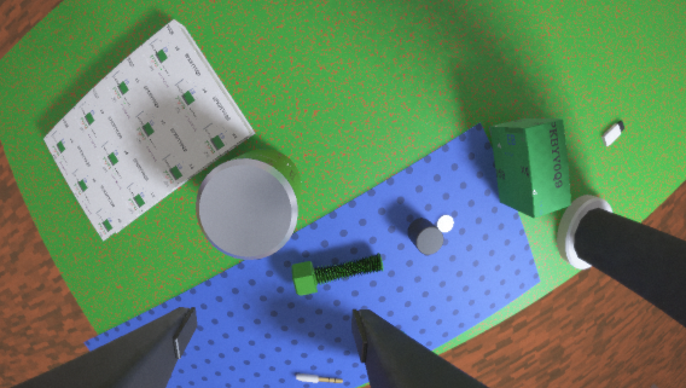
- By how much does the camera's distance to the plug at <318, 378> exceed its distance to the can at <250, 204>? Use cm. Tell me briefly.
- 14.8 cm, approximately.
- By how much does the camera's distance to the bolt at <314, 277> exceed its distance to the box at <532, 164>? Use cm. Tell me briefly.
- 5.1 cm, approximately.
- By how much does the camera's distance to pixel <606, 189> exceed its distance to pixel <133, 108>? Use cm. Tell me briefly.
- 9.4 cm, approximately.
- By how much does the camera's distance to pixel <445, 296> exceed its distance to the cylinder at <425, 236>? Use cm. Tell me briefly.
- 5.4 cm, approximately.
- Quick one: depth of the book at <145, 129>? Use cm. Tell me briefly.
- Around 29.6 cm.
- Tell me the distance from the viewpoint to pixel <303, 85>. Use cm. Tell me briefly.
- Approximately 33.1 cm.
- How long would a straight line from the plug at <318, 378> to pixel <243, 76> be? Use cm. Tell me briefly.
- Somewhere around 34.8 cm.
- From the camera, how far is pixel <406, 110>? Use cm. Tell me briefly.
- Depth: 34.5 cm.
